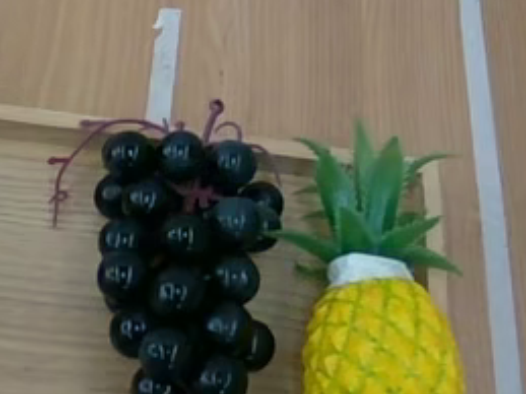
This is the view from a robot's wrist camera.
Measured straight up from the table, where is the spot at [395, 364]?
about 6.6 cm
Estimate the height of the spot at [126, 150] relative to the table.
about 4.9 cm
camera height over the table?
about 32.0 cm
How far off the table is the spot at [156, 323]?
about 4.8 cm
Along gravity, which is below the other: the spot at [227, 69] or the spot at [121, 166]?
the spot at [227, 69]
